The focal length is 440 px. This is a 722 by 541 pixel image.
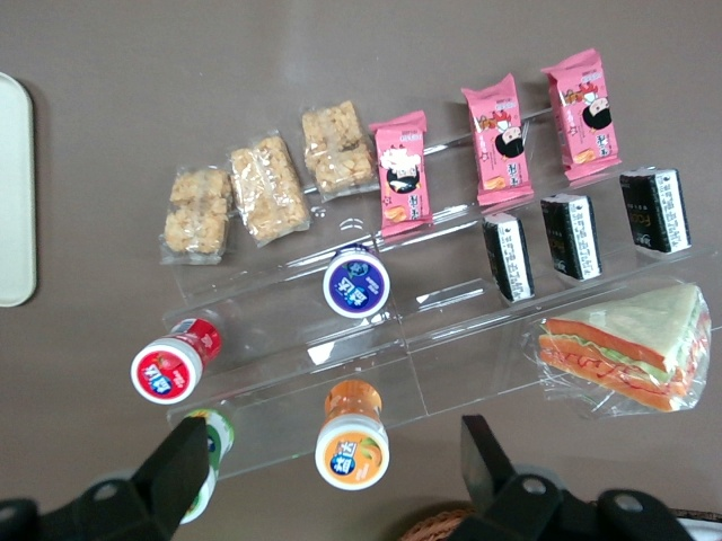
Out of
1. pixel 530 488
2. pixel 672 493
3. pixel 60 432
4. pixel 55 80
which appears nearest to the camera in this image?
pixel 530 488

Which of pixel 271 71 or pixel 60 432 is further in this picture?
pixel 60 432

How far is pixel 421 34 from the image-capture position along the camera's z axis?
0.485m

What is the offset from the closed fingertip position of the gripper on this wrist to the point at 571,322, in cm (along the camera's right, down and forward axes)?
(17.9, -1.1, 20.2)

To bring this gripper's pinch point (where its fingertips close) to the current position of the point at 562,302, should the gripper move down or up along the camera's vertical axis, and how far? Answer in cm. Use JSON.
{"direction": "up", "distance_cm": 2.5}

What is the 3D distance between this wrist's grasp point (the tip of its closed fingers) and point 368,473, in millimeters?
194

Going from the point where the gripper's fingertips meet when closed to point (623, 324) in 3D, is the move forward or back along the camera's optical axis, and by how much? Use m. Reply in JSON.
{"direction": "forward", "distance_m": 0.175}

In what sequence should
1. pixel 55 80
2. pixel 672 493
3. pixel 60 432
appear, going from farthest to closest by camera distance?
pixel 672 493
pixel 60 432
pixel 55 80

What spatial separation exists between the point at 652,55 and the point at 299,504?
2.325 ft

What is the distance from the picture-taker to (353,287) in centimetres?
35.9

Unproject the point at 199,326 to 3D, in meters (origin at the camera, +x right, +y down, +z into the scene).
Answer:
(-0.167, 0.055, 0.434)

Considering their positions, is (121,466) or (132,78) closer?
(132,78)

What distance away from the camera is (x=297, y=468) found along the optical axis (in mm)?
576

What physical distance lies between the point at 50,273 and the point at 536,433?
25.53 inches

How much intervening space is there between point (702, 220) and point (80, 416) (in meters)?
0.820

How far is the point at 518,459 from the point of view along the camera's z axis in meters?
0.582

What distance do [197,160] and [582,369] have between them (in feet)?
1.485

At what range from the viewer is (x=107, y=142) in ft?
1.632

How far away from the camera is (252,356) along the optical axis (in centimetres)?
54.7

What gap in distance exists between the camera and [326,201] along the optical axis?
1.685ft

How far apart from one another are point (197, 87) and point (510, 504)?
0.524 metres

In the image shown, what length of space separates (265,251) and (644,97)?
18.94 inches

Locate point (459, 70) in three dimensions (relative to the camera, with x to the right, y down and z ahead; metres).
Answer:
(0.107, -0.229, 0.493)

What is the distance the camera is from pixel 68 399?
0.550 m

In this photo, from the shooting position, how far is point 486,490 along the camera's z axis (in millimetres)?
108

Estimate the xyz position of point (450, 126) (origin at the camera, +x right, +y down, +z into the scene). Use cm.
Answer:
(9.8, -16.8, 50.3)
